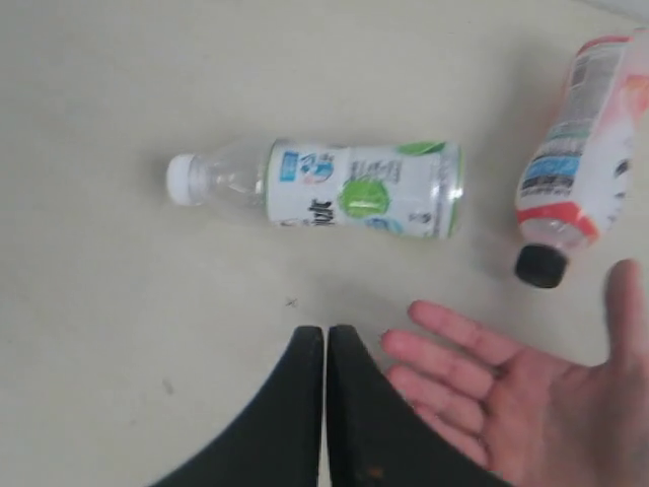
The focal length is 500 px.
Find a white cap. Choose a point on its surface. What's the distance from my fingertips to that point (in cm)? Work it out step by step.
Where the fingertips would meet: at (328, 364), depth ≈ 12.0 cm
White cap: at (178, 166), depth ≈ 39.9 cm
Ahead = object depth - fingertip depth = 39.9 - 12.0 = 27.9 cm
Right of the fingertips ≈ -11.6 cm
Down from the fingertips ≈ -7.9 cm
Total distance = √(ahead² + right² + down²) = √(27.9² + (-11.6)² + (-7.9)²) = 31.2 cm
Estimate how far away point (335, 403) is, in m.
0.096
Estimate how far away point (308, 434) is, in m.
0.074
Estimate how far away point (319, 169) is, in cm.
36.4
